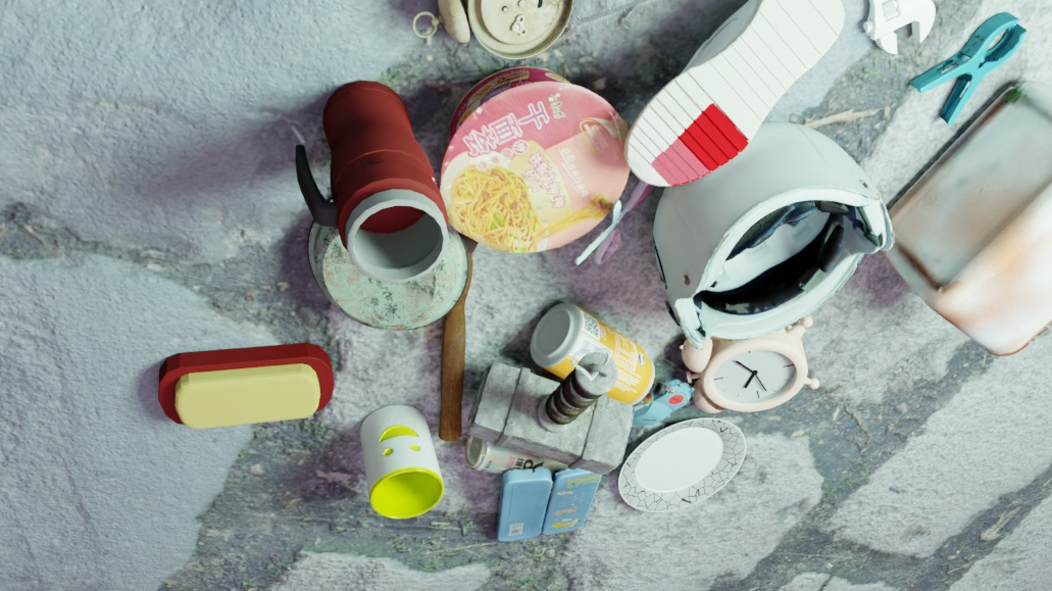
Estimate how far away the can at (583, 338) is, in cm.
107.5
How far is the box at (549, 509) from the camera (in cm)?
122.1
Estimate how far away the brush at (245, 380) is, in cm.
98.1
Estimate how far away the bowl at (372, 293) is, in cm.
89.9
